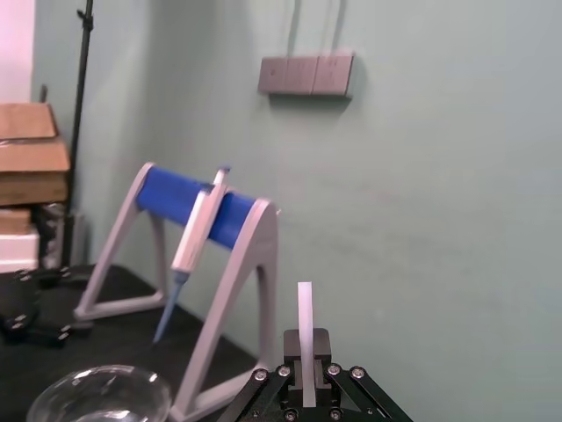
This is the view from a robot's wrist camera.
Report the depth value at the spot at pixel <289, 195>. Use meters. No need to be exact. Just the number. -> 0.86
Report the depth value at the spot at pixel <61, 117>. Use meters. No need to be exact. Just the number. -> 1.87
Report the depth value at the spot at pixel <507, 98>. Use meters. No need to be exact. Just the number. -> 0.58
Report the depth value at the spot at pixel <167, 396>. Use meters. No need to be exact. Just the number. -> 0.28
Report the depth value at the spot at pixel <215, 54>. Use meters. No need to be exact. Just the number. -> 1.03
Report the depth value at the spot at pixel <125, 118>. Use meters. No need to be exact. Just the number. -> 1.38
